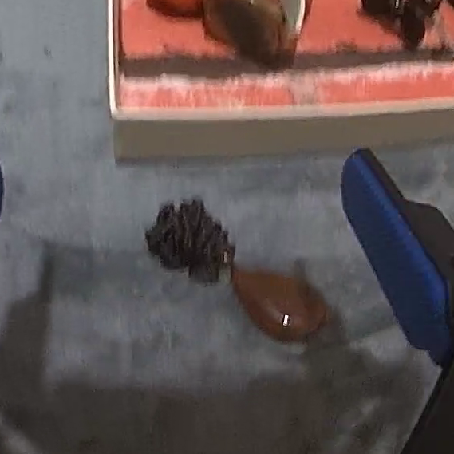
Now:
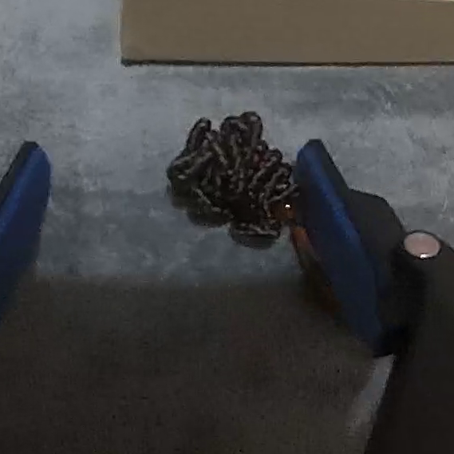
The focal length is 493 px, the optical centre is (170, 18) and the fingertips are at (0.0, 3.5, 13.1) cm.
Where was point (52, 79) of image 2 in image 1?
[69, 176]
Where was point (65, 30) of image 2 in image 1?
[76, 142]
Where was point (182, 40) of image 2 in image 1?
[158, 151]
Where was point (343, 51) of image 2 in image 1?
[279, 148]
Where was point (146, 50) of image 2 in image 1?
[133, 156]
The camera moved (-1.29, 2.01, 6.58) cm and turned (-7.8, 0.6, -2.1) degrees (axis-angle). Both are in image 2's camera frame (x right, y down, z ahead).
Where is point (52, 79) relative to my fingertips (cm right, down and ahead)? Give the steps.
Same point in image 1: (69, 176)
Lens distortion: too large to triangulate
Estimated depth ≈ 13.8 cm
Right of the camera = (x - centre x) * depth / focal length = (52 - 170) * 13.8 / 493 = -3.3 cm
Down from the camera = (y - centre y) * depth / focal length = (79 - 18) * 13.8 / 493 = 1.7 cm
From the fingertips = (right, down, depth) - fingertips = (-3.3, 1.7, 13.8) - (0.0, 3.5, 13.1) = (-3.3, -1.8, 0.7) cm
Between the fingers? maybe
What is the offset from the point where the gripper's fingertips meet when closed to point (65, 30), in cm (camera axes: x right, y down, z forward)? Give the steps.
Same point in image 1: (76, 142)
Lens distortion: too large to triangulate
Estimated depth ≈ 14.9 cm
Right of the camera = (x - centre x) * depth / focal length = (65 - 170) * 14.9 / 493 = -3.2 cm
Down from the camera = (y - centre y) * depth / focal length = (30 - 18) * 14.9 / 493 = 0.4 cm
From the fingertips = (right, down, depth) - fingertips = (-3.2, 0.4, 14.9) - (0.0, 3.5, 13.1) = (-3.2, -3.1, 1.8) cm
Between the fingers? no
